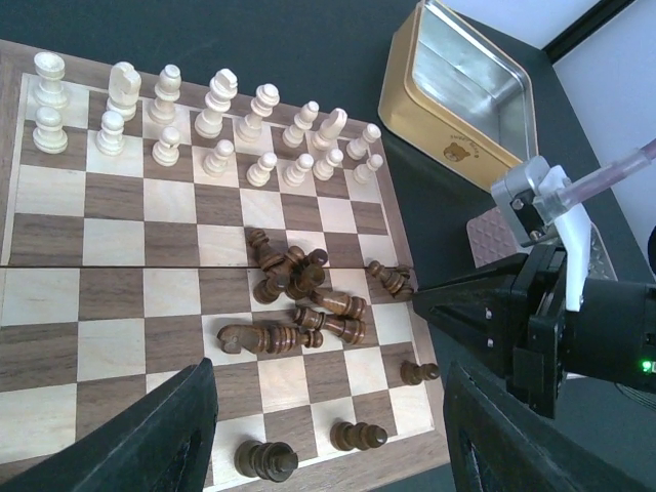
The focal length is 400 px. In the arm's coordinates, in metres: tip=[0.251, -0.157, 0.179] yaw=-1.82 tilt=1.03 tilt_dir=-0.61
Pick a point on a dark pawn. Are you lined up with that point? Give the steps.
Dark pawn: at (363, 436)
Spot straight below the gripper: (191, 423)
Offset right in the picture ~ 0.087 m
Offset up in the picture ~ -0.005 m
Picture right, in the arm's axes = (cos(yaw), sin(yaw)) = (cos(-1.82), sin(-1.82)) = (-0.247, -0.969)
Picture up, in the arm's axes = (-sin(yaw), cos(yaw)) = (0.969, -0.247)
Move = offset right * picture right + offset up * picture up = 0.087 * (-0.247, -0.969) + (-0.005) * (0.969, -0.247) = (-0.026, -0.083) m
Target = tip + move = (0.251, -0.157) + (-0.026, -0.083) = (0.225, -0.240) m
Distance to move = sqrt((-0.026)**2 + (-0.083)**2) = 0.087 m
Lined up (within 0.02 m)? 0.087 >= 0.02, so no
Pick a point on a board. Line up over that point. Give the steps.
Board: at (128, 265)
Spot straight below the gripper: (191, 423)
Offset right in the picture ~ -0.048 m
Offset up in the picture ~ 0.079 m
Picture right, in the arm's axes = (cos(yaw), sin(yaw)) = (cos(-1.82), sin(-1.82)) = (-0.247, -0.969)
Picture up, in the arm's axes = (-sin(yaw), cos(yaw)) = (0.969, -0.247)
Move = offset right * picture right + offset up * picture up = -0.048 * (-0.247, -0.969) + 0.079 * (0.969, -0.247) = (0.088, 0.027) m
Target = tip + move = (0.251, -0.157) + (0.088, 0.027) = (0.339, -0.130) m
Distance to move = sqrt(0.088**2 + 0.027**2) = 0.092 m
Lined up before the move (within 0.02 m)? 0.092 >= 0.02, so no
